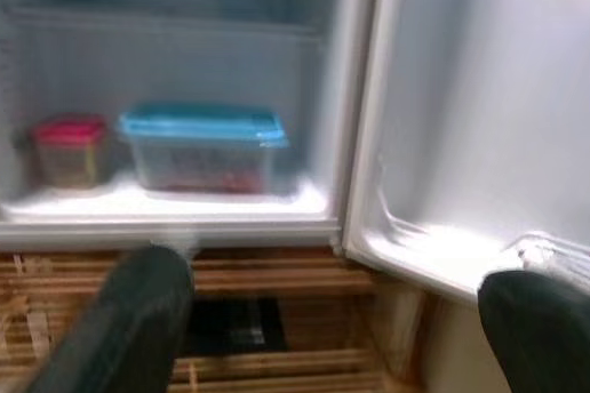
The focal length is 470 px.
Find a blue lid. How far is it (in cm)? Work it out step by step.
Position in the image: (173, 120)
Endpoints: (122, 116), (282, 129)
Size in pixels = sqrt((282 - 122)**2 + (129 - 116)**2) = 161 px
Real size ~ 18.2 cm
Depth = focal length * real size / size in pixels = 470 * 18.2 / 161 = 53.1 cm
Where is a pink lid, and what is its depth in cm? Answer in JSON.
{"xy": [73, 130], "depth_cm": 51.5}
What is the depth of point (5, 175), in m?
0.47
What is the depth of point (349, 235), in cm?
42.5
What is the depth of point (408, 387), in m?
0.64
